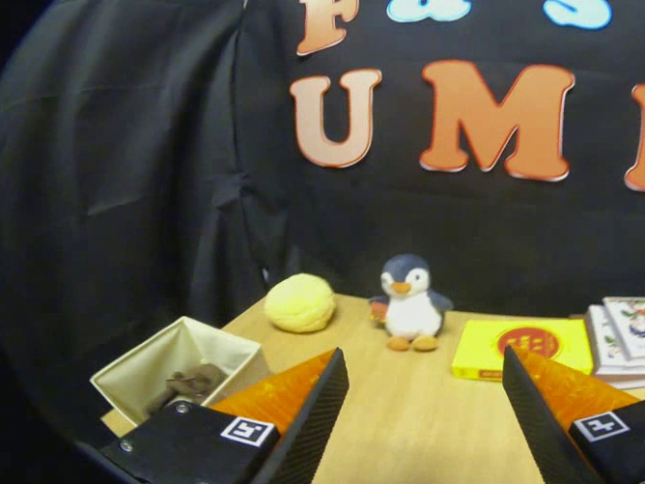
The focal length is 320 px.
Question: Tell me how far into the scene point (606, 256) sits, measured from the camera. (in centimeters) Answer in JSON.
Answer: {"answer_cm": 54.6}

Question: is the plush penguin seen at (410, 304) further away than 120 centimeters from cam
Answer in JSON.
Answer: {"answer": false}

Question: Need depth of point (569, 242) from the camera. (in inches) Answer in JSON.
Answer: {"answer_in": 23.8}

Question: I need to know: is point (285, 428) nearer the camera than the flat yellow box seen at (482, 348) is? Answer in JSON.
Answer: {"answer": true}

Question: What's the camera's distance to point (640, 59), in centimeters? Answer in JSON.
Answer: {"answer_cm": 32.4}

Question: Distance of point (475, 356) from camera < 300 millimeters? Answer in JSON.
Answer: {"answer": false}

